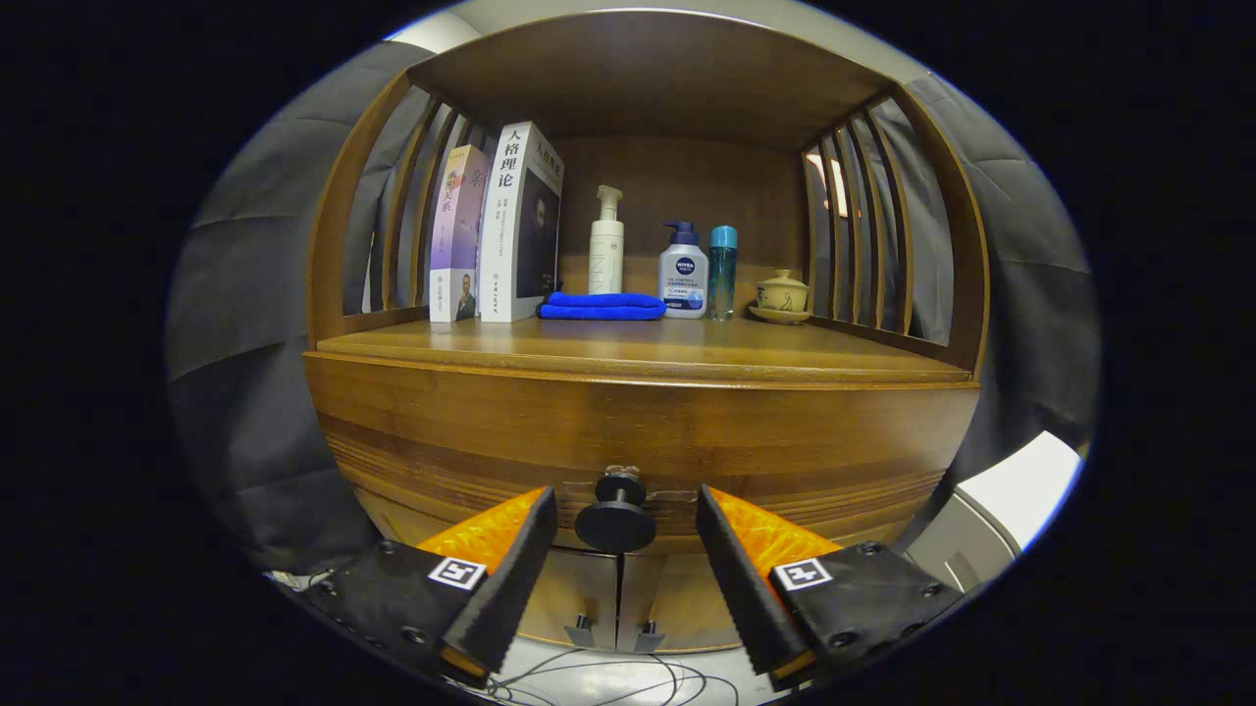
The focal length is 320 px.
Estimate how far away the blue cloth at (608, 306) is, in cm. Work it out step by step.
Real size ~ 13.5 cm
Edge pixels: (542, 305), (665, 307)
Apparent size = sqrt((665 - 542)**2 + (307 - 305)**2) = 123 px
Depth = focal length * real size / apparent size = 320 * 13.5 / 123 = 35.1 cm
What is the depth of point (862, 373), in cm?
15.9
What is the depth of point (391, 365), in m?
0.157
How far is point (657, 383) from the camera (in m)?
0.154
